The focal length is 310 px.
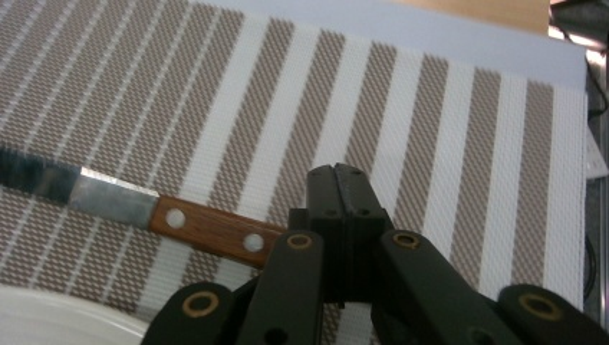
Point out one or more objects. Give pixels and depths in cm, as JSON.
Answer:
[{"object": "knife", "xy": [142, 209], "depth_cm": 11.1}, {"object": "striped placemat", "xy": [445, 122], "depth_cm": 12.5}]

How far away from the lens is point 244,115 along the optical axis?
124 millimetres

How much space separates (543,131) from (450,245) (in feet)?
0.208

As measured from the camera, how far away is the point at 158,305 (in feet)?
0.344

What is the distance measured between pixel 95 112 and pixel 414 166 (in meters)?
0.127

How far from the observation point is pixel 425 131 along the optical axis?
12.4 cm

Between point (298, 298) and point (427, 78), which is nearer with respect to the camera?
point (298, 298)

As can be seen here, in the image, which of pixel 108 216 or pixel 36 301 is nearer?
pixel 36 301

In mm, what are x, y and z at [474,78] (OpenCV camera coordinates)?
(72, -40, 131)

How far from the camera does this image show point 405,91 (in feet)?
0.421

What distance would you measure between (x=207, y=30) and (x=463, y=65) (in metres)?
0.110

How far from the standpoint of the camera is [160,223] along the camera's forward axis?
104 millimetres

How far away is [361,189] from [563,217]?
0.090 meters

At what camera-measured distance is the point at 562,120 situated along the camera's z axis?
0.128 metres

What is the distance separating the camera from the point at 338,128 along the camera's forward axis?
12.3cm

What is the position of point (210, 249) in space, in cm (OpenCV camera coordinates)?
(-3.1, 2.6, 10.3)

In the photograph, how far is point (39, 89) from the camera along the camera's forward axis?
12.5 centimetres
